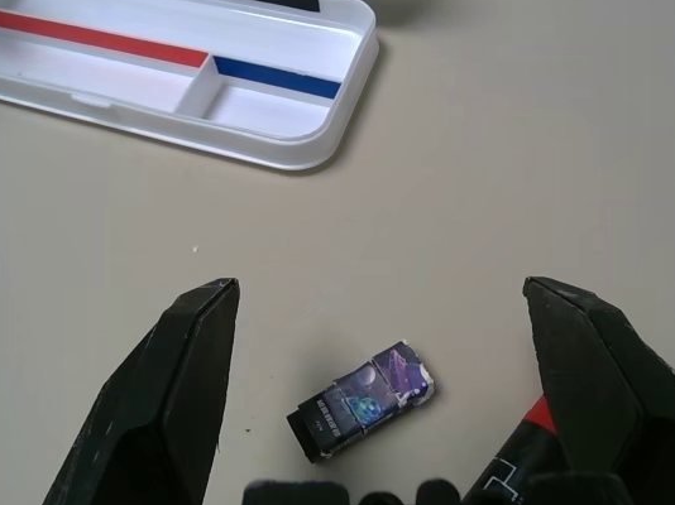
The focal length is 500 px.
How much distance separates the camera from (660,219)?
172mm

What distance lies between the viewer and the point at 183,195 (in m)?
0.20

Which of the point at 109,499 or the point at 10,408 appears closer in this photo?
the point at 109,499

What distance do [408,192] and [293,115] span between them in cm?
6.4

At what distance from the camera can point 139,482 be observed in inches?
2.96

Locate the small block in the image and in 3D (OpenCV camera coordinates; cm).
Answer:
[364,400], at (0.8, 4.2, 14.1)

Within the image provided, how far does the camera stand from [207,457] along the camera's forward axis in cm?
9.6

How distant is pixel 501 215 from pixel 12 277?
0.592ft

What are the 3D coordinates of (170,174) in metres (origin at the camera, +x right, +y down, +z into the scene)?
(-0.068, -0.031, 0.202)

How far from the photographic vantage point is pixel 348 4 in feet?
0.75

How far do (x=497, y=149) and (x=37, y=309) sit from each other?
0.18m

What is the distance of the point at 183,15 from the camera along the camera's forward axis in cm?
24.5

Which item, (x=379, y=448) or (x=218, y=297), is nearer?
(x=218, y=297)

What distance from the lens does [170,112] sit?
0.20 metres

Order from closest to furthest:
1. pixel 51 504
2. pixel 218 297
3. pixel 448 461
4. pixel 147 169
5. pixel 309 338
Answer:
1. pixel 51 504
2. pixel 218 297
3. pixel 448 461
4. pixel 309 338
5. pixel 147 169

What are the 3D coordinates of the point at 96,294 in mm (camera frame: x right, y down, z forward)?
(-86, 15, 178)

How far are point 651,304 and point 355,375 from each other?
0.10m

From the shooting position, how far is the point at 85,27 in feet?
0.74
